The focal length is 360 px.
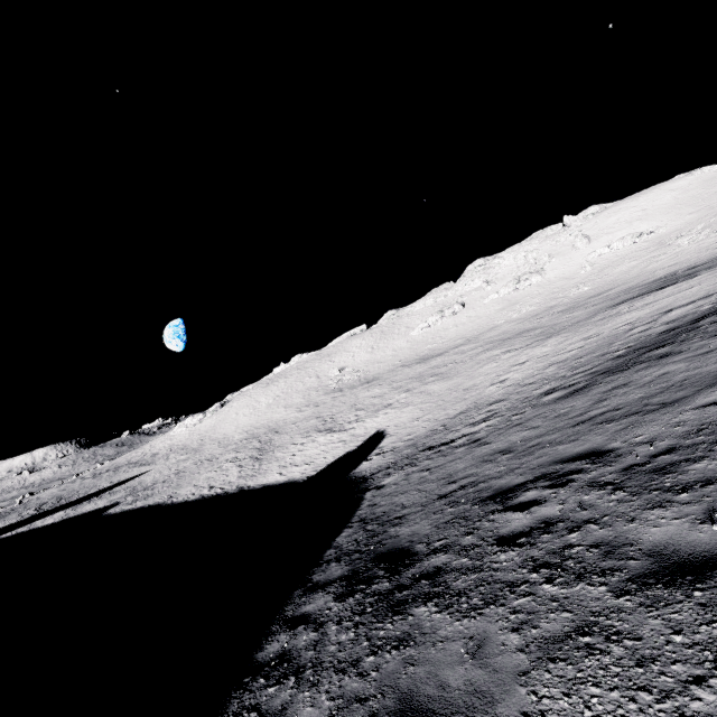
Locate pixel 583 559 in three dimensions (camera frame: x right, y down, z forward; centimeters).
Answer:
(252, 225, 402)

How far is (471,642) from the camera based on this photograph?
3525mm

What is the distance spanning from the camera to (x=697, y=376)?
8.48 meters

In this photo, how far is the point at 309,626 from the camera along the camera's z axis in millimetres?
5434

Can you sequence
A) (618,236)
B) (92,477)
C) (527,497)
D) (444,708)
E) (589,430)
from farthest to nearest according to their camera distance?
(92,477) > (618,236) > (589,430) > (527,497) > (444,708)

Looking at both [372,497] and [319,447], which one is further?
[319,447]

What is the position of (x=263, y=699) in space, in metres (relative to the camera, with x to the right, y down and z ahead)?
(-1.09, 3.94, 4.14)

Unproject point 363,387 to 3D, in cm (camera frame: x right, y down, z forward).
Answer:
(80, 453, 5684)

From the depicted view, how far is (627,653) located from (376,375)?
195 ft

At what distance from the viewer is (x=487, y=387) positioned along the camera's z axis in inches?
1096

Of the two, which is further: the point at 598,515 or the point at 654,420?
the point at 654,420

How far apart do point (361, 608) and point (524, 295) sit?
68.2 metres

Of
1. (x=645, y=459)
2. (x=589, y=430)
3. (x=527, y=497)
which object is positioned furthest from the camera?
(x=589, y=430)

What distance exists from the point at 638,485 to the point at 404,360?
60.1m

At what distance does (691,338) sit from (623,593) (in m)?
13.0

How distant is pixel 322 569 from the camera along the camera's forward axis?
802cm

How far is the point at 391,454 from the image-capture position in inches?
961

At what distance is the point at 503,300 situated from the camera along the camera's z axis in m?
67.7

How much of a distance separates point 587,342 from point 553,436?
1672 centimetres

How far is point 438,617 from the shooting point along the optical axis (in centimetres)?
417

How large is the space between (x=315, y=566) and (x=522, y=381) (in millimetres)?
18928

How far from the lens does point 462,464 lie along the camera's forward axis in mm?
12055

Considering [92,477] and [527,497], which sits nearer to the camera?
[527,497]
